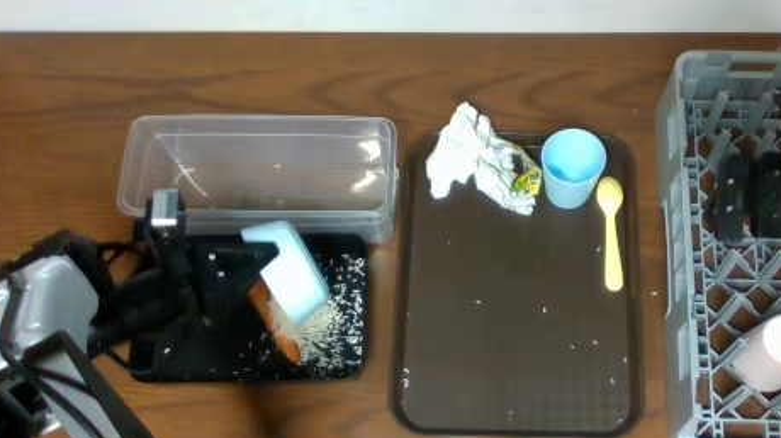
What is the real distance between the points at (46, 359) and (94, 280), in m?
0.219
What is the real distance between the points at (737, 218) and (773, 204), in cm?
3.2
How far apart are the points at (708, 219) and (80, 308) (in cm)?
52.2
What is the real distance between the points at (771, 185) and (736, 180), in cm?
2.8
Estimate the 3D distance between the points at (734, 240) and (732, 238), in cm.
0.2
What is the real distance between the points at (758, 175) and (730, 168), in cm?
2.4
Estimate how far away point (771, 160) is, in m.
0.589
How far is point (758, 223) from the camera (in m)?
0.587
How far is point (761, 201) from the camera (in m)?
0.588
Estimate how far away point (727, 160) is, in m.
0.606
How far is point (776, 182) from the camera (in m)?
0.590
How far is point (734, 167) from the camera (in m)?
0.607
